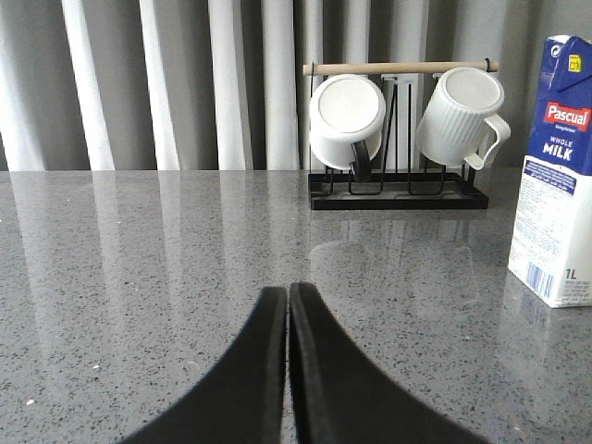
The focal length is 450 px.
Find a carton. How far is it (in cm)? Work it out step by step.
Position in the image: (551, 240)
Endpoints: (550, 37), (550, 305)
Span in pixels = 305 - 37 = 268 px
True span ≈ 21.0 cm
Distance from the camera = focal length * true span / span in pixels = 450 * 21.0 / 268 = 35.3 cm
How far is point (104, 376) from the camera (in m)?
0.291
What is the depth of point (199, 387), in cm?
7.1
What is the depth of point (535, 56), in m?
0.744
